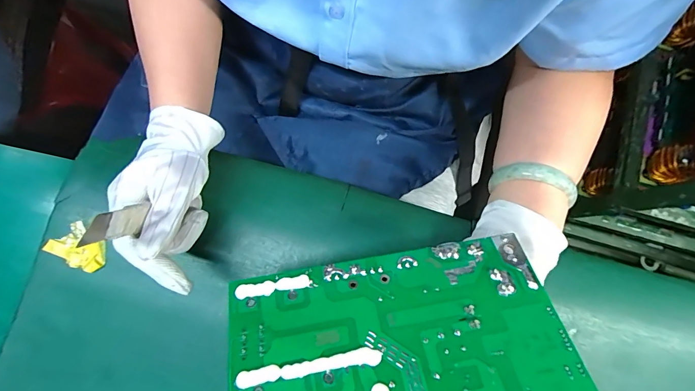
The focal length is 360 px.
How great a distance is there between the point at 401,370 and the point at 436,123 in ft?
1.01

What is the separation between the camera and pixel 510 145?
1.107ft

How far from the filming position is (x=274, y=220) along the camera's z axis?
33.5 cm

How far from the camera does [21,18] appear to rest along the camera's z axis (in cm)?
60.2

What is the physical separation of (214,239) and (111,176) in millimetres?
124

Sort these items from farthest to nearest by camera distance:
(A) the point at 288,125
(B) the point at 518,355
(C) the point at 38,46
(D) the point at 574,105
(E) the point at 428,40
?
1. (C) the point at 38,46
2. (A) the point at 288,125
3. (D) the point at 574,105
4. (E) the point at 428,40
5. (B) the point at 518,355

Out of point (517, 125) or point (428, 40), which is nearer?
point (428, 40)

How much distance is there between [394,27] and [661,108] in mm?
433

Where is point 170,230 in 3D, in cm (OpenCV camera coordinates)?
(-12.1, 2.4, 24.4)

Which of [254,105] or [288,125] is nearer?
[288,125]

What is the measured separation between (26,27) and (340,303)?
2.468ft

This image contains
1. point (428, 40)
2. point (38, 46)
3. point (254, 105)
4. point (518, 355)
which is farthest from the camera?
point (38, 46)

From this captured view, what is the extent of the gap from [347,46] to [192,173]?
6.76 inches

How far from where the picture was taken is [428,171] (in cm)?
44.1

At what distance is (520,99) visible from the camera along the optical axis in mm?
346

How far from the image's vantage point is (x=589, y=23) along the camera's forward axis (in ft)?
0.89

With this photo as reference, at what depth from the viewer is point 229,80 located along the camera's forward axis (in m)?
0.47

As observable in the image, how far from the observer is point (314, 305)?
0.23 meters

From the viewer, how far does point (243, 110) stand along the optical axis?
49.3 cm

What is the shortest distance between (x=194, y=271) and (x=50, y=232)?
13.6 cm

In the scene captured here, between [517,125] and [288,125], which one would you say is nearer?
[517,125]

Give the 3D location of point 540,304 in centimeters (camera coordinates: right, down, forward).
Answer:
(12.0, 6.8, 22.9)

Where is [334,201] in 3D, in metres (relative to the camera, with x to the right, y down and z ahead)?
(-0.012, 0.006, 0.341)
